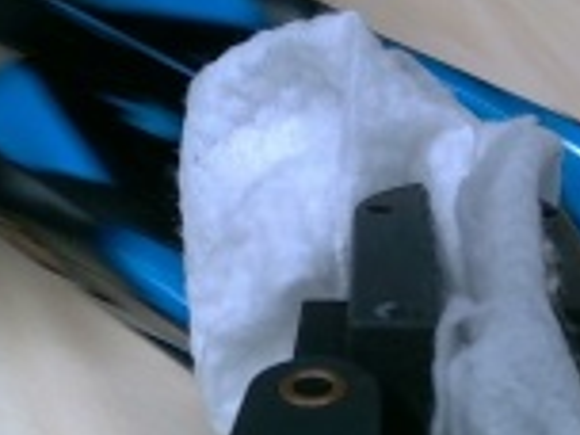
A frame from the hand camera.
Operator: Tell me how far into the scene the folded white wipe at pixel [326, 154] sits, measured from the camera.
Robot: 3.6 in.
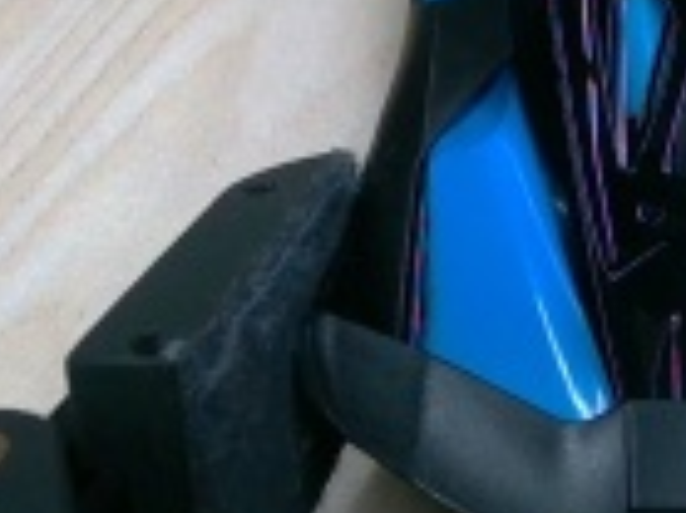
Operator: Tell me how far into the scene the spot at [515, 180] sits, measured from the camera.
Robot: 3.4 in.
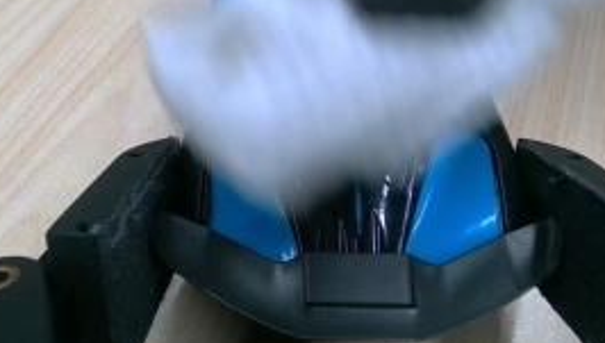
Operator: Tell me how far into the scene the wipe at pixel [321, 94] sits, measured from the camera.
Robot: 2.2 in.
